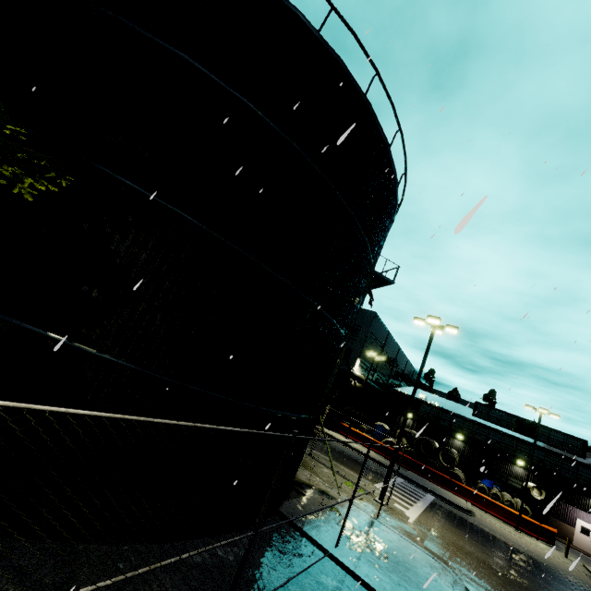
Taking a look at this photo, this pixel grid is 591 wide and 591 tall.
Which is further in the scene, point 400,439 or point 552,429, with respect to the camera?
point 552,429

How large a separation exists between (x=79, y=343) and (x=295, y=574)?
6.90 meters

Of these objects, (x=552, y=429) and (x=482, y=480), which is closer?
(x=482, y=480)

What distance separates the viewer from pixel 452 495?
85.3ft

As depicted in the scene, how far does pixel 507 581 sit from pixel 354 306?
1366 cm

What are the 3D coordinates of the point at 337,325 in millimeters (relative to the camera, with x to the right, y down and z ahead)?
(1389, 992, 9766)

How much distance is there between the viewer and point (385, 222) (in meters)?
11.7

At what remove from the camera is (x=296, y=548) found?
783 centimetres

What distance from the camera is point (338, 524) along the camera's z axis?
1003 cm

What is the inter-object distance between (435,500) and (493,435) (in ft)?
58.0

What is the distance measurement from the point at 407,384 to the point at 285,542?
59333mm

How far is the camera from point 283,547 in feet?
24.9

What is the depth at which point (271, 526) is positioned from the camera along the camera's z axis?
525 centimetres

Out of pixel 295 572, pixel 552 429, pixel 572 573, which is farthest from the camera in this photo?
pixel 552 429

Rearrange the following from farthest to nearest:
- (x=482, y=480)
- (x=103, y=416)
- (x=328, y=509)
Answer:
(x=482, y=480)
(x=328, y=509)
(x=103, y=416)

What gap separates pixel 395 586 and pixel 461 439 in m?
34.0

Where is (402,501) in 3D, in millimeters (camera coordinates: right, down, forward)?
(6356, 12299, 17609)

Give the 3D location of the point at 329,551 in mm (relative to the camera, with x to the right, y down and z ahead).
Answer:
(922, 7012, 8086)

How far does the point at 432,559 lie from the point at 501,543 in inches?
496

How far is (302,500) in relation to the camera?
10672 millimetres

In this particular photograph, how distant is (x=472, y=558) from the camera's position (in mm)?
13430

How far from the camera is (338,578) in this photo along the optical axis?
7336 millimetres

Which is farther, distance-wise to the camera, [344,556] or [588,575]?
[588,575]
